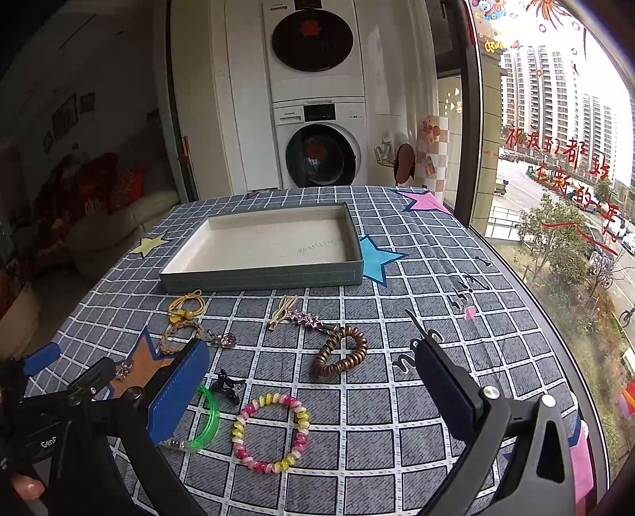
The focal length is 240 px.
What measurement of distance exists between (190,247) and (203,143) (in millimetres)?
1080

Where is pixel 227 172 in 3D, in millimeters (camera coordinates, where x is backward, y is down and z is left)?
(-1270, -565, 478)

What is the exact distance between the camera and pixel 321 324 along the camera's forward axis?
254 mm

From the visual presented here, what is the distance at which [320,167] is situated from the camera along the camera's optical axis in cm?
143.7

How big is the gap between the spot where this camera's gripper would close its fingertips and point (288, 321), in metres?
0.14

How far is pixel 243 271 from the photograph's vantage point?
0.30m

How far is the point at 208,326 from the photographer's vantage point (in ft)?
0.88

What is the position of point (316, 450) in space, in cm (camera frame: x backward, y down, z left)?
(-15.2, 13.8, -0.4)

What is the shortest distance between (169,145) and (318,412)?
1583mm

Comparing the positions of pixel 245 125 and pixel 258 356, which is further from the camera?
pixel 245 125

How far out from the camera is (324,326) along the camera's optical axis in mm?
252

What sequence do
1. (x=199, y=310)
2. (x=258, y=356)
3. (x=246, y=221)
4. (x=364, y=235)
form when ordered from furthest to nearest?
(x=246, y=221) → (x=364, y=235) → (x=199, y=310) → (x=258, y=356)

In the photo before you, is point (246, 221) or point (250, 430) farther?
point (246, 221)

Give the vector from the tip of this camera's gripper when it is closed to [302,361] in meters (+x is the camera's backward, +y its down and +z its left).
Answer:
(-0.095, 0.050, 0.009)

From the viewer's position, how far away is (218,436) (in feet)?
0.53

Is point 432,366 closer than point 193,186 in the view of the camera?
Yes

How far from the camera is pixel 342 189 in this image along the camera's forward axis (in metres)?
0.63

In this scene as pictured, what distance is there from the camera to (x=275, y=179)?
5.274 ft

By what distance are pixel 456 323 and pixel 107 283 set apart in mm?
594

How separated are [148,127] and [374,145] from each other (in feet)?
6.06

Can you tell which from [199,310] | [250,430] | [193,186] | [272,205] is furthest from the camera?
[193,186]

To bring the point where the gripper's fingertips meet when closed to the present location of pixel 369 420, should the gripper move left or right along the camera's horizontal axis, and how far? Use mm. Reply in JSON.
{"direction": "right", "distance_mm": 47}

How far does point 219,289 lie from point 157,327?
0.336 feet

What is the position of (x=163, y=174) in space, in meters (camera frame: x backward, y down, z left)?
(-1.388, -0.680, 1.032)

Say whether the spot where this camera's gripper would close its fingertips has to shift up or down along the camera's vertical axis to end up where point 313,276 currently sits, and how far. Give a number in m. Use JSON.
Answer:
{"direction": "up", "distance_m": 0.030}

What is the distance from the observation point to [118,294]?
1.105 ft

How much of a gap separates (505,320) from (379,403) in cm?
18.9
